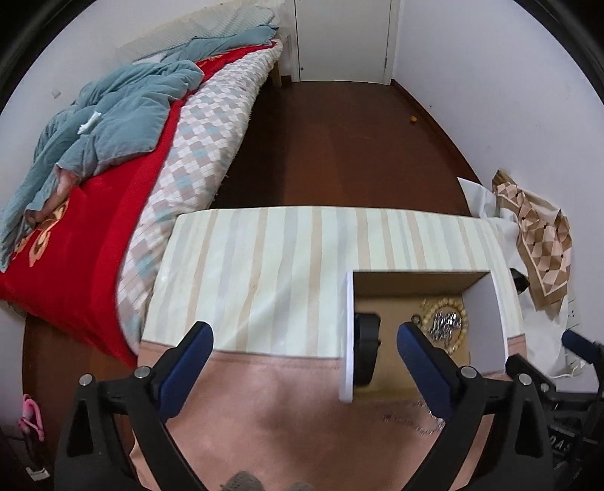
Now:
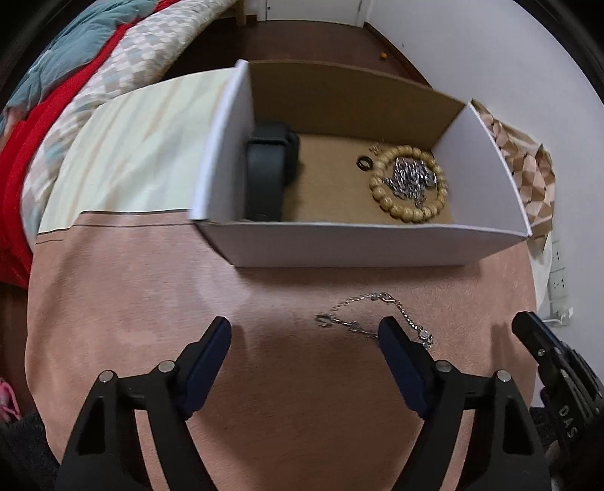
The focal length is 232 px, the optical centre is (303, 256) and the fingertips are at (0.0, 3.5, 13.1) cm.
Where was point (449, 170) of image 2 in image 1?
[470, 314]
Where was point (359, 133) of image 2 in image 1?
[414, 295]
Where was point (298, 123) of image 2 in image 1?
[376, 293]
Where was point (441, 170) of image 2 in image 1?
[465, 313]
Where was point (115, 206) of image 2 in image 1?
[244, 346]
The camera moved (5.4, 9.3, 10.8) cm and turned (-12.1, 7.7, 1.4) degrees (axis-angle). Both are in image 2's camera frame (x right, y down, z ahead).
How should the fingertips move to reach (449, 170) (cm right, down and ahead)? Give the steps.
In image 1: (470, 314)
Lens distortion: too large to triangulate
Estimated depth ≈ 16.6 cm
Right of the camera ≈ 13.0 cm
Down from the camera ≈ -7.6 cm
From the fingertips = (right, down, depth) − fingertips = (13.0, -7.6, 16.6) − (0.0, 3.5, 13.1) = (13.0, -11.1, 3.5) cm
Is that point where the fingertips would close? no
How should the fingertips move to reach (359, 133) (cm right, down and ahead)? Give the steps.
In image 1: (414, 295)
Lens distortion: too large to triangulate
Estimated depth ≈ 17.5 cm
Right of the camera ≈ 4.8 cm
Down from the camera ≈ -10.5 cm
From the fingertips = (right, down, depth) − fingertips = (4.8, -10.5, 17.5) − (0.0, 3.5, 13.1) = (4.8, -14.0, 4.4) cm
Is that point where the fingertips would close? no
